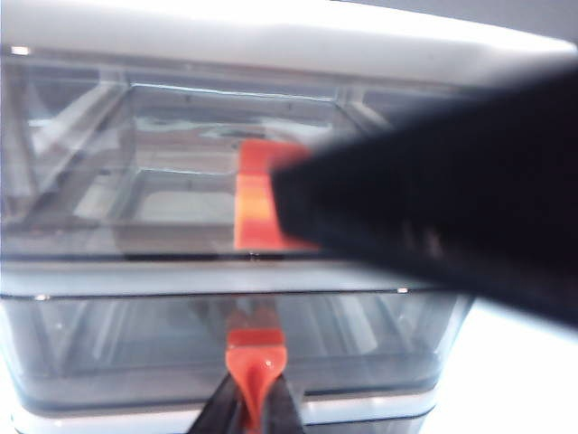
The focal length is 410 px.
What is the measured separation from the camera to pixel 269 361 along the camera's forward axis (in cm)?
9.5

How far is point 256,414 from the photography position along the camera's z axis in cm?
9.0

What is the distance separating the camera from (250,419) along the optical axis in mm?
90

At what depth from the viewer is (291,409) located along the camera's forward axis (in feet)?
0.265
